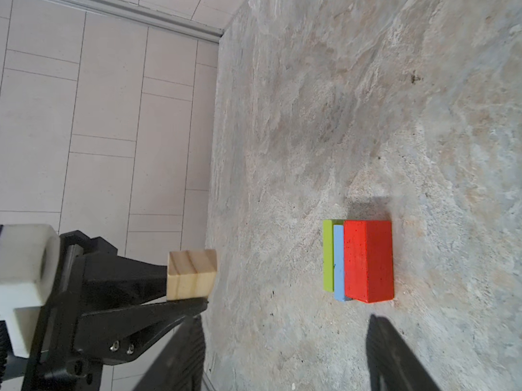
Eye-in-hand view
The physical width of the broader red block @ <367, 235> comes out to 1.6 in.
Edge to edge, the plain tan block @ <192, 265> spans 1.1 in.
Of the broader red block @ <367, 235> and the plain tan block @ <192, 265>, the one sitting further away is the broader red block.
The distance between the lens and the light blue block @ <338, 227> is 11.7 in.
